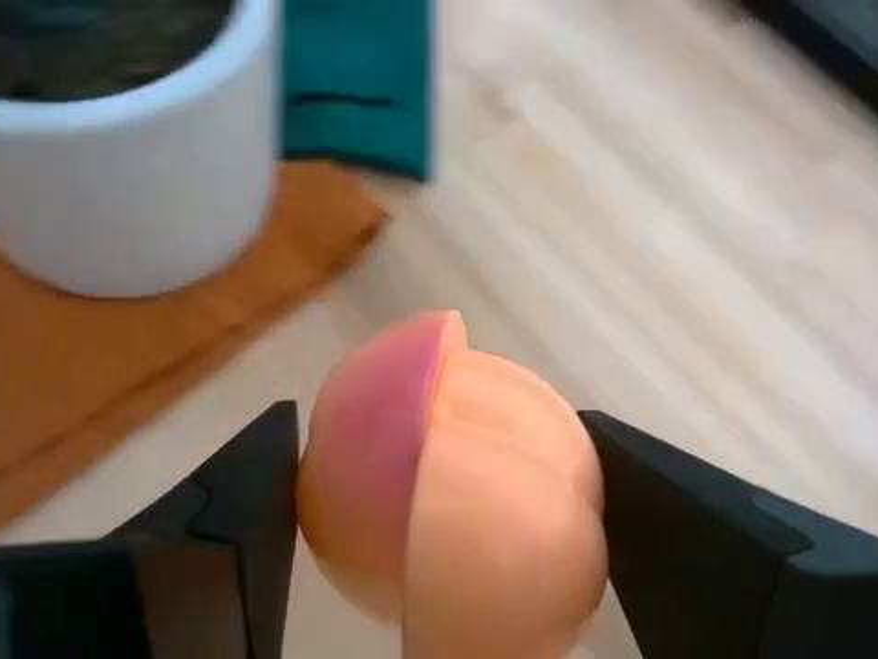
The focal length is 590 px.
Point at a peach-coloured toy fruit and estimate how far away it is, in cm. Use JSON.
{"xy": [449, 480], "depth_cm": 8.0}
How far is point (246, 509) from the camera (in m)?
0.07
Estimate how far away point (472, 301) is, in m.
0.20
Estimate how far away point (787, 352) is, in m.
0.21
